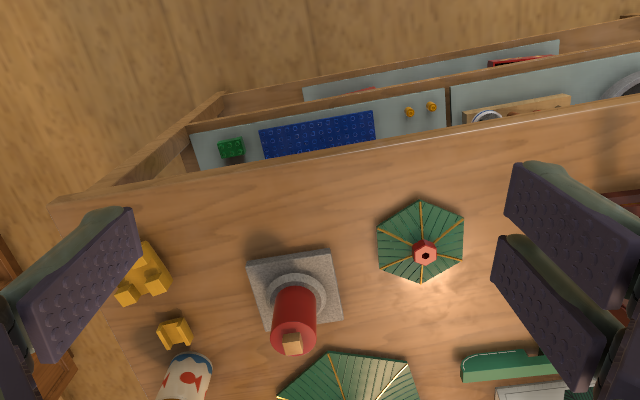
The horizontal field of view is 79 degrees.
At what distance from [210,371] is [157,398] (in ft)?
0.242

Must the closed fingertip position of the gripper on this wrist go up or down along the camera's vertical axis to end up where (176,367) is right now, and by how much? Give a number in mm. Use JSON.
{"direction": "down", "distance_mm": 204}

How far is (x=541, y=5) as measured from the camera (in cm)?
106.8

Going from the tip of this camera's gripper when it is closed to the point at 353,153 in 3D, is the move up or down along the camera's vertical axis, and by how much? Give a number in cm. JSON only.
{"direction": "up", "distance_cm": 5.7}

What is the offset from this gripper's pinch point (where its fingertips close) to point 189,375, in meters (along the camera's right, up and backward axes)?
(-0.162, -0.210, -0.355)

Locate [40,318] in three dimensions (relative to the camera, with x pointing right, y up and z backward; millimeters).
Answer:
(-61, -26, -85)

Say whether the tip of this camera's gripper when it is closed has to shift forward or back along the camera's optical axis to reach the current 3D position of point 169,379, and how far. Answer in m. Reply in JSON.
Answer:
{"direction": "forward", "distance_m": 0.350}

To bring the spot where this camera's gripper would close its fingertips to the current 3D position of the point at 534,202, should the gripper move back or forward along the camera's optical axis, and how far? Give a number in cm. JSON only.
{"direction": "back", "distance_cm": 2.0}

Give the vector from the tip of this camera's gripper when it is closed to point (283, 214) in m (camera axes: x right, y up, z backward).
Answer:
(-0.041, -0.007, -0.303)

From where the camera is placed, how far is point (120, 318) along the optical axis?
49.3cm

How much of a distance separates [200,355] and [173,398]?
7.0cm

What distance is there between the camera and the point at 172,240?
17.54 inches

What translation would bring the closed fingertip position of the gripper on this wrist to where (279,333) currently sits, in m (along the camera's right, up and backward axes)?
(-0.041, -0.126, -0.265)

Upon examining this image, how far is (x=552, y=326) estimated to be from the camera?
0.102 m

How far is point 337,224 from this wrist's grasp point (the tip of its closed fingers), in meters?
0.310

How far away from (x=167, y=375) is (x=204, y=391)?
0.051 metres

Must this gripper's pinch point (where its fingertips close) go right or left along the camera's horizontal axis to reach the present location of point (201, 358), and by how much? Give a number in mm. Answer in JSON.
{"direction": "left", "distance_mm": 156}

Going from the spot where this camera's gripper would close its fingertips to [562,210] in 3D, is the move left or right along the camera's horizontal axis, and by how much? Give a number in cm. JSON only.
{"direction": "right", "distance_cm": 6.1}

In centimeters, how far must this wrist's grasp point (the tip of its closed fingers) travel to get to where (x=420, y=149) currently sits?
29.9

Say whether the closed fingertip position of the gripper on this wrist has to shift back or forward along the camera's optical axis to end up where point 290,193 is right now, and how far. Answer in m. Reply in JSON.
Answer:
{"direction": "forward", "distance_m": 0.292}
